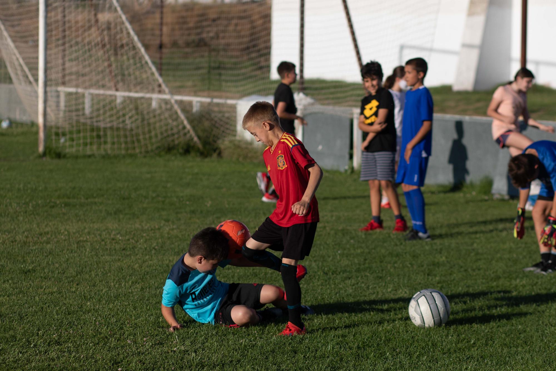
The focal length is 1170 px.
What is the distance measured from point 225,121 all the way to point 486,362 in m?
21.4

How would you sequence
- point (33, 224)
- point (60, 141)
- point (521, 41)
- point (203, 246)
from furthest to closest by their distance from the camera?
point (60, 141)
point (521, 41)
point (33, 224)
point (203, 246)

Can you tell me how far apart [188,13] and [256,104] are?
25752 mm

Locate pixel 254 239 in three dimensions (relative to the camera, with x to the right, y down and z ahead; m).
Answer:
(-0.17, 0.39, 8.45)

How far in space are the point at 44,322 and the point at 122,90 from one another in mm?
20694

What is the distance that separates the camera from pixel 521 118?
22.5 m

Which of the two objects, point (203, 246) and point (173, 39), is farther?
point (173, 39)

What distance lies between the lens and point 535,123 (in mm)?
17422

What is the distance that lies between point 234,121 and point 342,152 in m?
4.33

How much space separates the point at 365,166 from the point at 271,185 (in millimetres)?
3194

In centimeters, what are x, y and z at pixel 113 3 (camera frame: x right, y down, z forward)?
(-383, -423, 2709)

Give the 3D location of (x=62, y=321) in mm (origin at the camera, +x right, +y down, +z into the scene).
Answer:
(-1520, 957, 8242)

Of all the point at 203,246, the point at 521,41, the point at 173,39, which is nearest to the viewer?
the point at 203,246

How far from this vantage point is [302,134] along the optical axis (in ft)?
85.6

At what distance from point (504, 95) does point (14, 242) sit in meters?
8.15

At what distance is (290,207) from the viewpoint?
809 centimetres

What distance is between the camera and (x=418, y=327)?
8852mm

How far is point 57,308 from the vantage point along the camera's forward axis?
8664 mm

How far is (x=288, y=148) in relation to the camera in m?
7.94

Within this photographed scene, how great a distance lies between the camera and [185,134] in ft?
91.2

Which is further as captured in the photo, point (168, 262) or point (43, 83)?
point (43, 83)

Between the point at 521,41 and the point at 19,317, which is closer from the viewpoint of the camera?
the point at 19,317

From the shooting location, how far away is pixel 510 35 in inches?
1998
